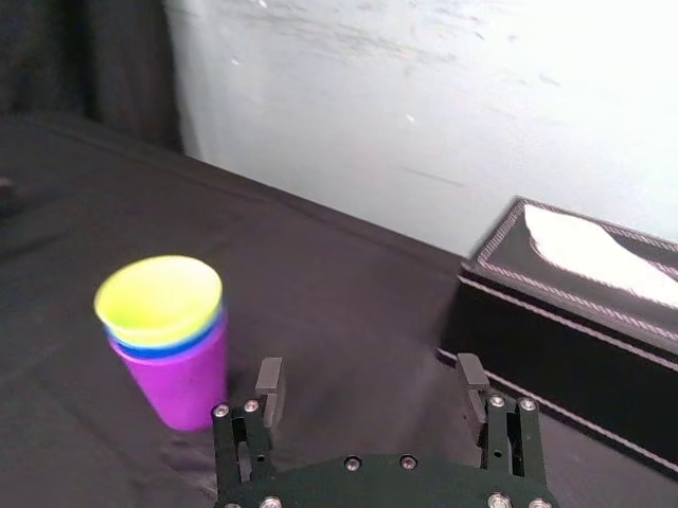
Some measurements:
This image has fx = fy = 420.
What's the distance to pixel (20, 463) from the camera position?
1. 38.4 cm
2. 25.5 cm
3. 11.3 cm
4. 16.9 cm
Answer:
2
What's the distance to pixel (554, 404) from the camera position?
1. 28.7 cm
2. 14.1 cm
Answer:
1
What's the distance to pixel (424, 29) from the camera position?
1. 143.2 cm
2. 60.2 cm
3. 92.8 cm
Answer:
2
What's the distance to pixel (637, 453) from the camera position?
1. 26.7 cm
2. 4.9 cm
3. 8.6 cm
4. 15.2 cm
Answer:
1
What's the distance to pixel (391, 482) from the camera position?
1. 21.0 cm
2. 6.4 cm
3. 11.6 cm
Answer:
3
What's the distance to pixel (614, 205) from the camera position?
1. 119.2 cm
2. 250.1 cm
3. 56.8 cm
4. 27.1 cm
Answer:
3
